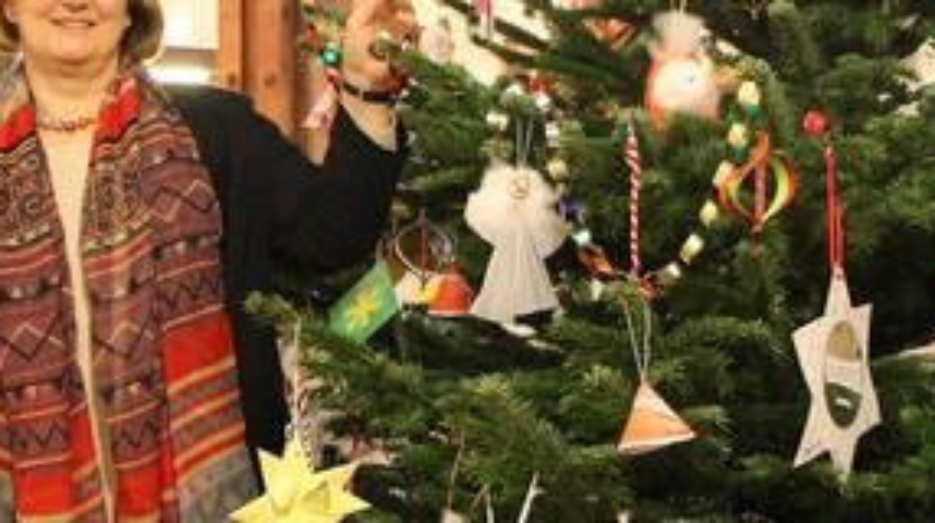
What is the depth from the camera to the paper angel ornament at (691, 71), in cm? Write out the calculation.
Edge pixels: (684, 11), (684, 116)
True size across the line of sight ≈ 9.9 cm
Size in the image = 116 - 11 = 105 px
Focal length ≈ 1930 px
Distance = focal length × true size / size in the image = 1930 × 9.9 / 105 = 182.0 cm
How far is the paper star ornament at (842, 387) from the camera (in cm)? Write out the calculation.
Edge pixels: (841, 270), (842, 479)
True size across the line of sight ≈ 18.8 cm
Size in the image = √((842 - 841)² + (479 - 270)²) = 209 px
Distance = focal length × true size / size in the image = 1930 × 18.8 / 209 = 173.6 cm
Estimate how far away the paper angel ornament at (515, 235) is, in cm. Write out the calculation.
Edge pixels: (498, 162), (513, 326)
True size across the line of sight ≈ 16.0 cm
Size in the image = √((513 - 498)² + (326 - 162)²) = 165 px
Distance = focal length × true size / size in the image = 1930 × 16.0 / 165 = 187.2 cm
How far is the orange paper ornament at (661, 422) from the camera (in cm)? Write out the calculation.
Edge pixels: (619, 435), (695, 435)
True size across the line of sight ≈ 6.6 cm
Size in the image = 695 - 619 = 76 px
Distance = focal length × true size / size in the image = 1930 × 6.6 / 76 = 167.6 cm
